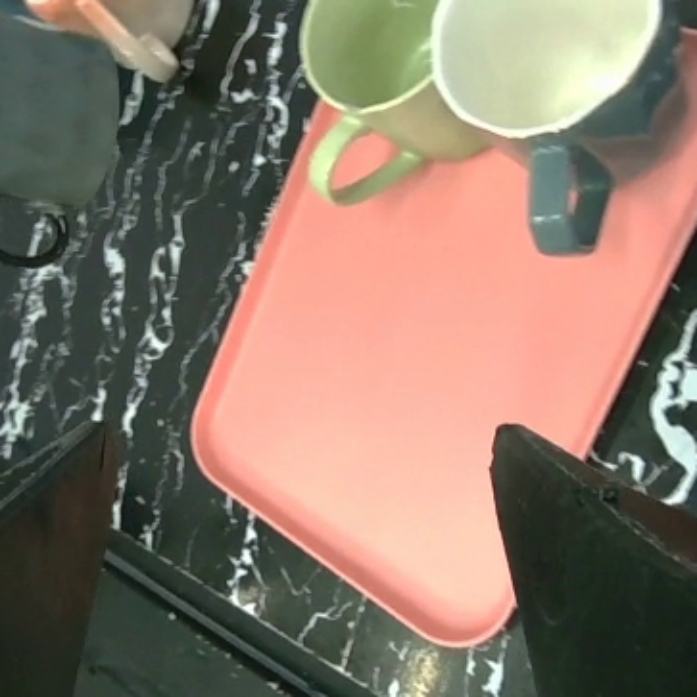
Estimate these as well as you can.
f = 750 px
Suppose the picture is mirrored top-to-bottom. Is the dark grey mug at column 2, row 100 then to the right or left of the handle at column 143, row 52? left
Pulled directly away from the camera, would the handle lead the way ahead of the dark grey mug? yes
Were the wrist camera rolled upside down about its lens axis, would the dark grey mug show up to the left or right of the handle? right
